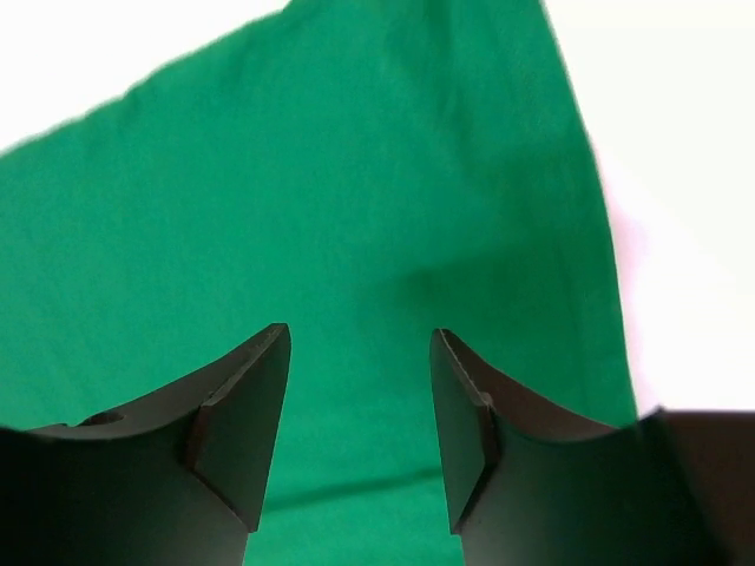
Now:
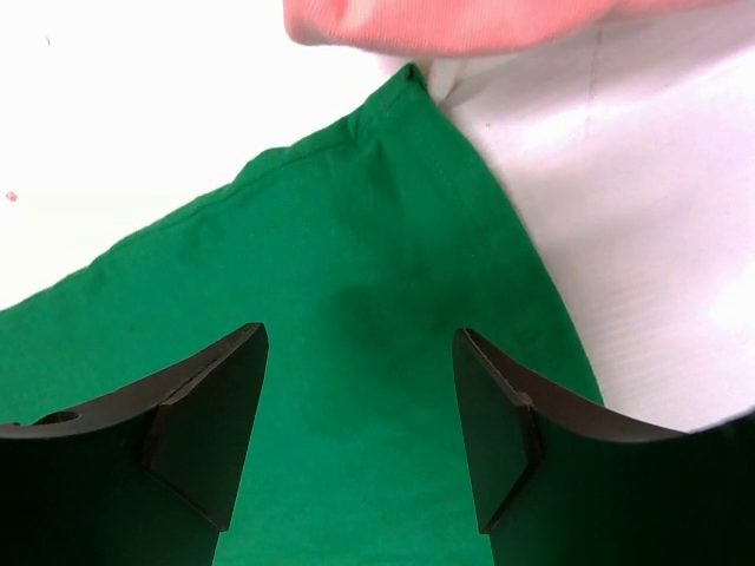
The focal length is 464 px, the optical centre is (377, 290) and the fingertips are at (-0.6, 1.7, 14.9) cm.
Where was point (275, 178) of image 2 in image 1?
[330, 6]
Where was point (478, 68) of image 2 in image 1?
out of view
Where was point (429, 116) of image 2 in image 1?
out of view
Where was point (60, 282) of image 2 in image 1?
[94, 111]
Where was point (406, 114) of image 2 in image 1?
out of view
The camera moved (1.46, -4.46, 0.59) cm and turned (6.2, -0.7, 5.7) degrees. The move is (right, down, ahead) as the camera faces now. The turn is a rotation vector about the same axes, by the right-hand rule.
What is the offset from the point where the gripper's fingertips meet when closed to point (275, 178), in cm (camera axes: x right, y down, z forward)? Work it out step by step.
In image 1: (330, 6)
Lens distortion: small
Corrected for the turn = (330, 6) rotated by (-6.2, 0.7, -5.7) degrees = (314, 77)
Shift in y = 77 − 178 = -101 px
Pixels from centre = 77 − 290 = -213 px
Depth = (focal length × move down − pixels from centre × move ahead) ÷ shift = (464 × (-4.46) − (-213) × 0.59) ÷ (-101) = (-2069.44 − (-125.67)) ÷ (-101) = -1943.77 ÷ (-101) = 19.2 cm
Right of the camera = (x − centre x) × depth ÷ focal length = (275 − 377) × 19.2 ÷ 464 = -4.2 cm
Down from the camera = (y − centre y) × depth ÷ focal length = (178 − 290) × 19.2 ÷ 464 = -4.6 cm
From the fingertips = (right, down, depth) − fingertips = (-4.2, -4.6, 19.2) − (-0.6, 1.7, 14.9) = (-3.6, -6.3, 4.3) cm
Between the fingers? no
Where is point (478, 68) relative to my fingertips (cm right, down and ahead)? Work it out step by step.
In image 1: out of view, so can't triangulate
Estimated depth ≈ 15.5 cm
Right of the camera = (x − centre x) × depth ÷ focal length = (478 − 377) × 15.5 ÷ 464 = 3.4 cm
Down from the camera = (y − centre y) × depth ÷ focal length = (68 − 290) × 15.5 ÷ 464 = -7.4 cm
From the fingertips = (right, down, depth) − fingertips = (3.4, -7.4, 15.5) − (-0.6, 1.7, 14.9) = (4.0, -9.1, 0.6) cm
Between the fingers? no
